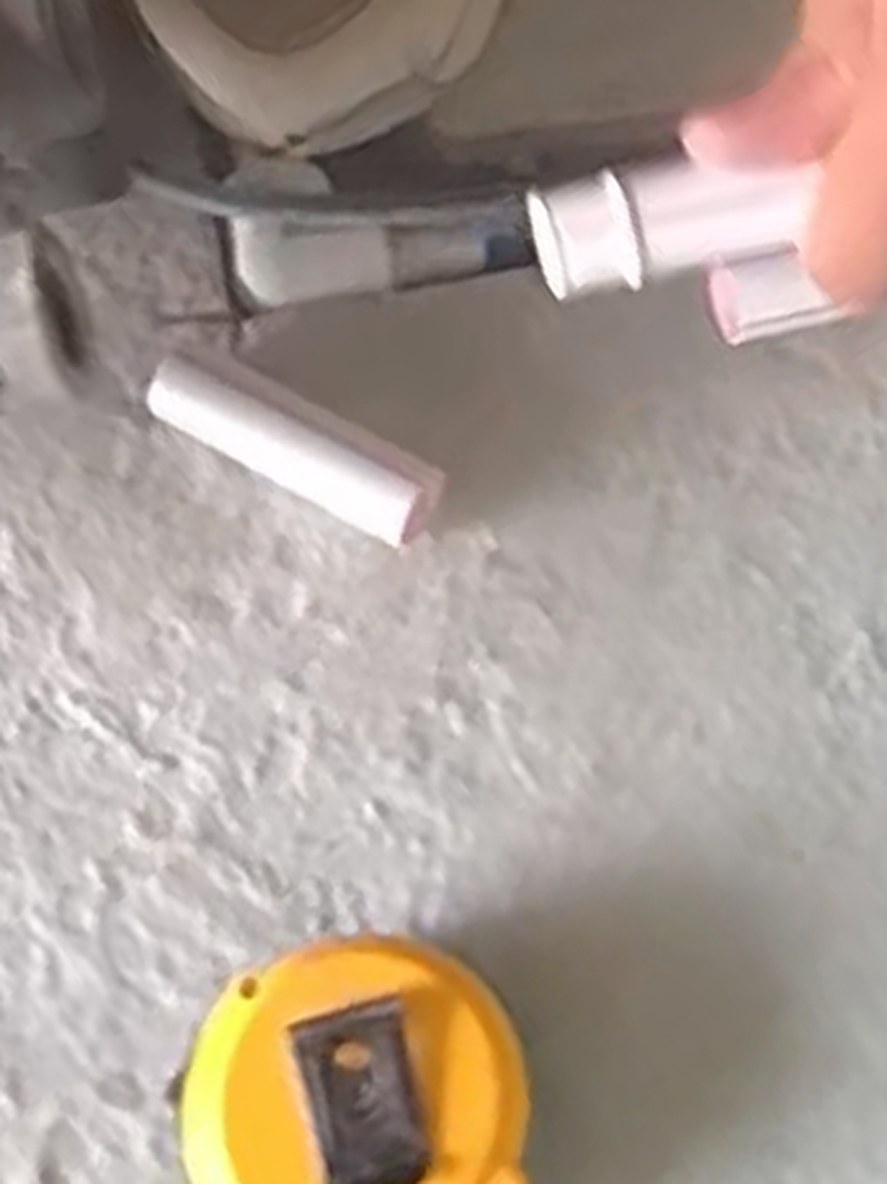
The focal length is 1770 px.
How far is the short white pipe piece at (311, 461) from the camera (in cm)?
41.9
